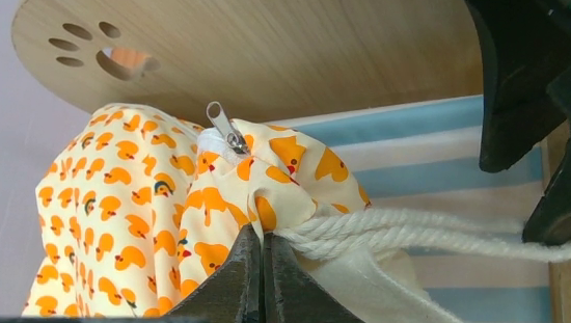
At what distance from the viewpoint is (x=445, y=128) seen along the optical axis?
0.291 metres

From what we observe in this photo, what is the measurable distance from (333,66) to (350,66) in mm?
11

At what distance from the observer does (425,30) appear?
26.8 cm

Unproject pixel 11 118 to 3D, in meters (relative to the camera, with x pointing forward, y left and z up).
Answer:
(0.499, 0.313, 0.049)

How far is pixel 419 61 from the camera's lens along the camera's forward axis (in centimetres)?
30.2

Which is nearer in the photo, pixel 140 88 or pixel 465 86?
pixel 465 86

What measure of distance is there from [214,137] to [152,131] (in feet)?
0.435

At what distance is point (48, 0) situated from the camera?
25.8cm

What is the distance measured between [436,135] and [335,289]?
7.65 inches

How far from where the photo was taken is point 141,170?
0.267m

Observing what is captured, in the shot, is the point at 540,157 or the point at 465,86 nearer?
the point at 540,157

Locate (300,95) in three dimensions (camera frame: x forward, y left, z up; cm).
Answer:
(35.8, -1.1, 5.2)

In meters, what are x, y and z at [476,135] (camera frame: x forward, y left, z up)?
(0.283, -0.117, 0.016)

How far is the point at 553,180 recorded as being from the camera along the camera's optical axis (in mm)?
168

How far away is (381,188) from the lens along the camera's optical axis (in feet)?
0.992

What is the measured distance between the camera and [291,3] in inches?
9.90

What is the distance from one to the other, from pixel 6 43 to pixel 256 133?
476 millimetres

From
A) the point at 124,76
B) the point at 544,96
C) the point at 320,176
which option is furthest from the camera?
the point at 124,76

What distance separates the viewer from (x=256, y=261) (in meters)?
0.110

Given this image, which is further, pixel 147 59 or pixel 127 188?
pixel 147 59

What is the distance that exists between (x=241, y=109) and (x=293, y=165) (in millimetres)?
252

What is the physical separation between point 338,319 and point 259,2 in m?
0.211

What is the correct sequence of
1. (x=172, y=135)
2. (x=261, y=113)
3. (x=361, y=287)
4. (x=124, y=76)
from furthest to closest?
1. (x=261, y=113)
2. (x=124, y=76)
3. (x=172, y=135)
4. (x=361, y=287)
